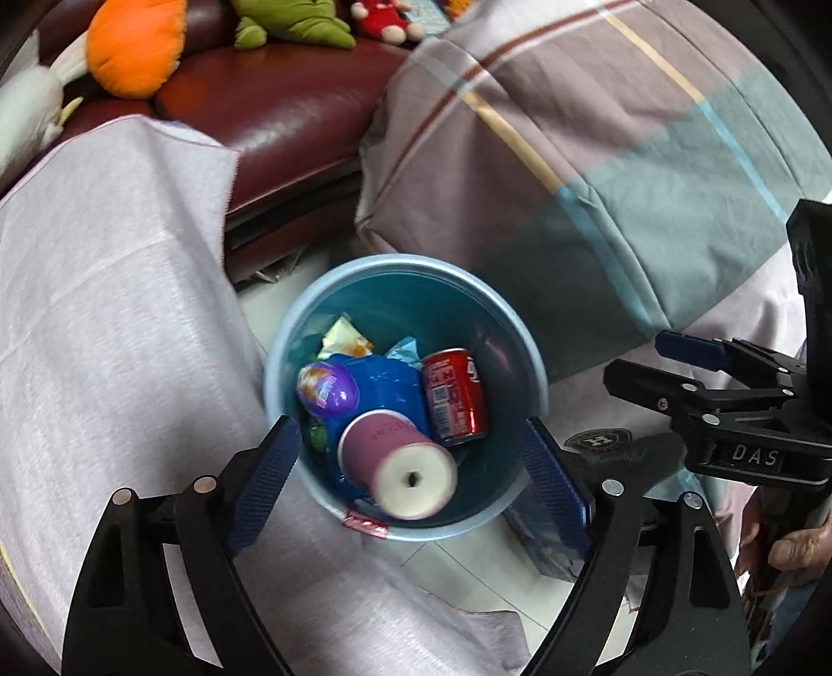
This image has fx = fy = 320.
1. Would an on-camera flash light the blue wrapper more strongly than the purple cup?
no
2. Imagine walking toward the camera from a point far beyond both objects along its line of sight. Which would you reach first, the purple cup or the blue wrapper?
the blue wrapper
